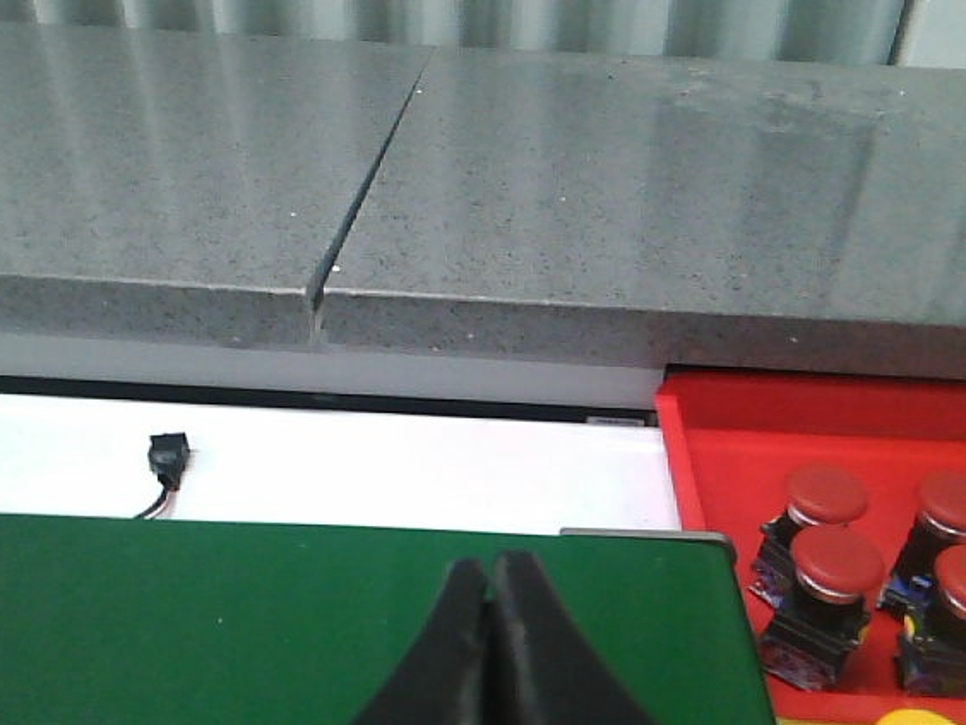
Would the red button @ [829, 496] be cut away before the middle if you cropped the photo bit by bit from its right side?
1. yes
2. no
1
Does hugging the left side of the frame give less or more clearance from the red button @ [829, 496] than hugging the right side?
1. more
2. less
1
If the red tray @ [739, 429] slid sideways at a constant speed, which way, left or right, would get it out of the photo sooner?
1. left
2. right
2
